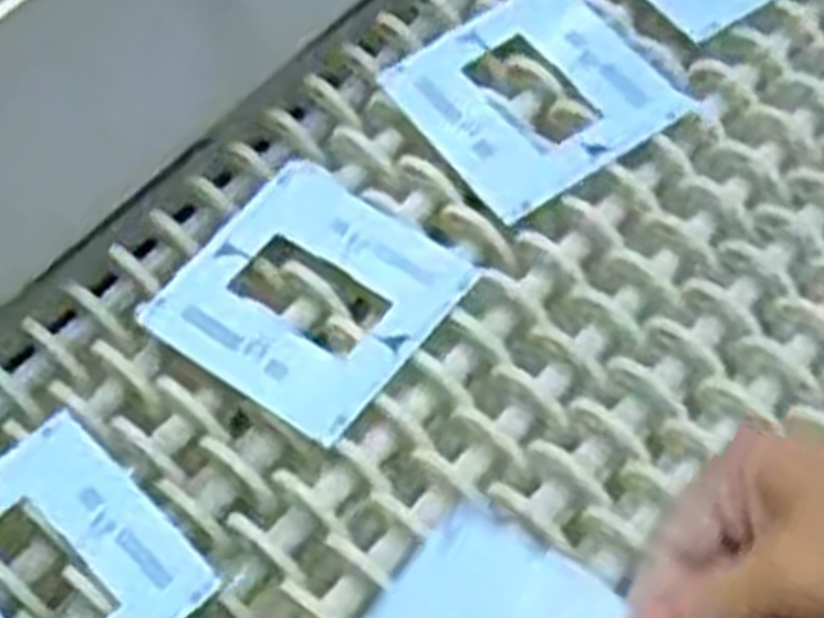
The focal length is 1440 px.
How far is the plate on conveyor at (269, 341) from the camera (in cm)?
60.6
